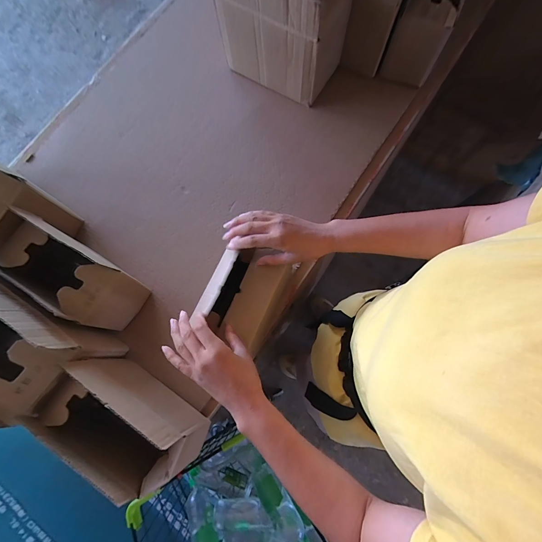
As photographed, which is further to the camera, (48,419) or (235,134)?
(235,134)

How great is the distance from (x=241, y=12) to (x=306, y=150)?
254mm

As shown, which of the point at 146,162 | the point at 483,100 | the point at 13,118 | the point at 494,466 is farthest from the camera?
the point at 13,118

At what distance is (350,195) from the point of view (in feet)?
2.022

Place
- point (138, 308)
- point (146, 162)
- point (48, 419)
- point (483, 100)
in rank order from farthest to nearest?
point (483, 100) > point (146, 162) > point (138, 308) > point (48, 419)

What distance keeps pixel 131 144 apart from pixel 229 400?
556mm

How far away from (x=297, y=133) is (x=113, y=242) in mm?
448

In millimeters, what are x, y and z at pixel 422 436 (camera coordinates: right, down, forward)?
(112, 123, 207)

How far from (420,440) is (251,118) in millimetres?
646

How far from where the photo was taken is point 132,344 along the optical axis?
0.532m

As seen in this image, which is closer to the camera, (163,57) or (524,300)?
(524,300)

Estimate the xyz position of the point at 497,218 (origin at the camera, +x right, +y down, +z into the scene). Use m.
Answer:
(0.253, -0.058, 0.324)

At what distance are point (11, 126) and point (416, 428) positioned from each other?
1.684 m

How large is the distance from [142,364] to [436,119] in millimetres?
1141

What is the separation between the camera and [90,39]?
1.194 meters

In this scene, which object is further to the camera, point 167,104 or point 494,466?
point 167,104

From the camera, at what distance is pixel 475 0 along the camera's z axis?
0.611 metres

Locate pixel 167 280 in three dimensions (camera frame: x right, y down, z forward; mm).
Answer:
(-211, 21, 571)

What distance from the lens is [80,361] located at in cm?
38.5

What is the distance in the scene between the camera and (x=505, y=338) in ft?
0.630

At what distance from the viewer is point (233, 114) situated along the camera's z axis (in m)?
0.633

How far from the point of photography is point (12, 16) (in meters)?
1.151

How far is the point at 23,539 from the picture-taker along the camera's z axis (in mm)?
516
